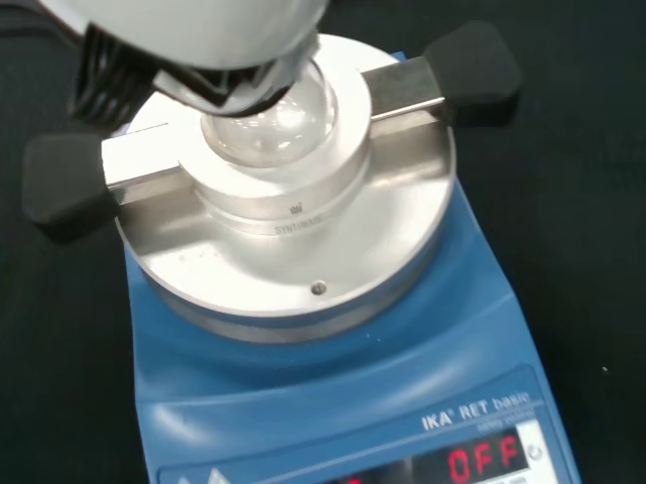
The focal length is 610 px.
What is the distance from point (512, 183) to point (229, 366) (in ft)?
0.64

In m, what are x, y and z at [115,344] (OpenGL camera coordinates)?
(-0.110, -0.053, -0.324)

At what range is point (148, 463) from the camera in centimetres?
23.9

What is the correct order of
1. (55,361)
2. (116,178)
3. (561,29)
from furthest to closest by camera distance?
(561,29) → (55,361) → (116,178)

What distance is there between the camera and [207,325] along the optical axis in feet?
0.81

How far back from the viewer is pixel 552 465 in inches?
9.23

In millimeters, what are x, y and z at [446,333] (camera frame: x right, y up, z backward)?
(49, -37, -250)

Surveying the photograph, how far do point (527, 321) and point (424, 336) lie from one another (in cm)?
8.7

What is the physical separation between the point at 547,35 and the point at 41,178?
318 mm

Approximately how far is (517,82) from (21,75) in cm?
34.1

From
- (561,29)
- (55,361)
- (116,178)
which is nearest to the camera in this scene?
(116,178)

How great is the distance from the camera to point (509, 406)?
0.785 feet

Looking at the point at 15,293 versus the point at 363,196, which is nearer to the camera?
the point at 363,196

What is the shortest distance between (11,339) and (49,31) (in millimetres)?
230

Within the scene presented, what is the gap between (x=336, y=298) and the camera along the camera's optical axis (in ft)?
0.74

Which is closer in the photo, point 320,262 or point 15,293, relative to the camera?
point 320,262

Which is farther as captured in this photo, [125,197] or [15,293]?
[15,293]

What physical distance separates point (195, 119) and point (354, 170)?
2.48 inches

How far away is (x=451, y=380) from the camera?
0.24 m

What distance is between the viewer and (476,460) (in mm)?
236

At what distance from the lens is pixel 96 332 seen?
0.33 m

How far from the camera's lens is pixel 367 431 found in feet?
0.78

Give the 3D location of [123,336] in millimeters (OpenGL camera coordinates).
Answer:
(-106, -49, -326)
